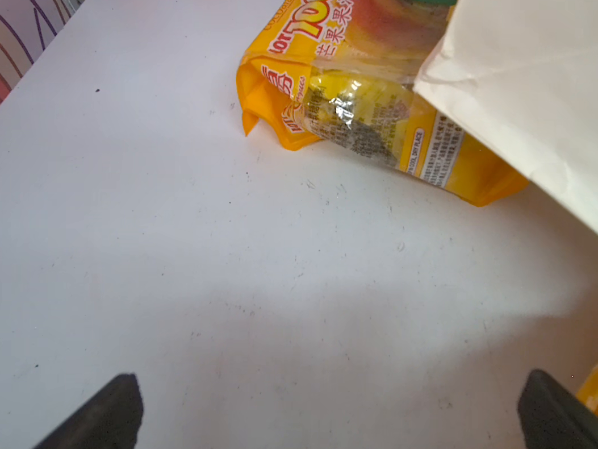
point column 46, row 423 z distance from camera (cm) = 16.6
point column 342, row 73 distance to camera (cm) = 17.7
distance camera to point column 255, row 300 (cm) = 18.2
